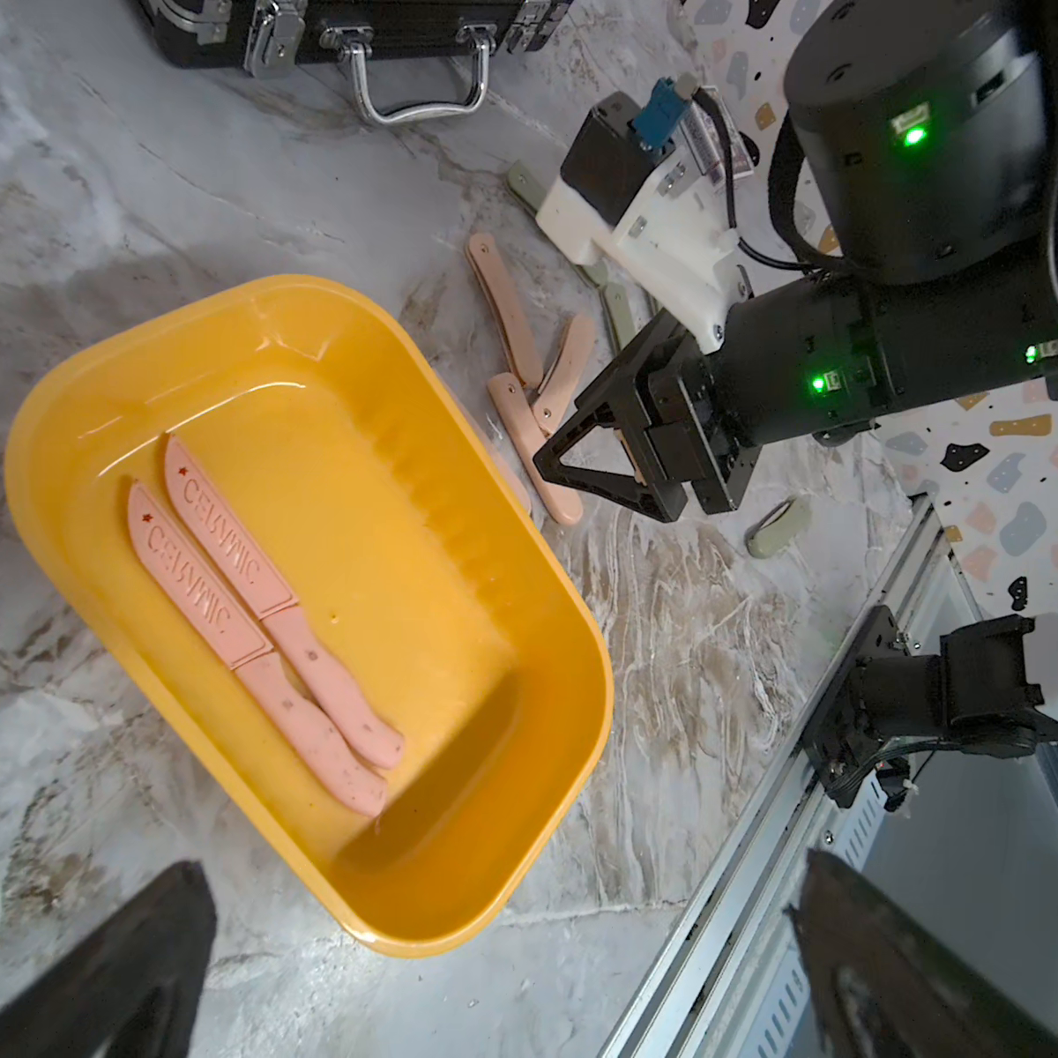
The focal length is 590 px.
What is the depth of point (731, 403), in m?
0.244
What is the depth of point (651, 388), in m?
0.236
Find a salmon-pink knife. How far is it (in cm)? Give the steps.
Location: (199, 501)
Endpoints: (165, 458), (394, 766)
Apparent size = √((394 - 165)² + (766 - 458)²) = 384 px
Actual size ≈ 16.1 cm
Distance = focal length × actual size / apparent size = 590 × 16.1 / 384 = 24.7 cm
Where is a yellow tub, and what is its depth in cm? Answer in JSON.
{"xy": [281, 372], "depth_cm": 28.4}
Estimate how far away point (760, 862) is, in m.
0.425
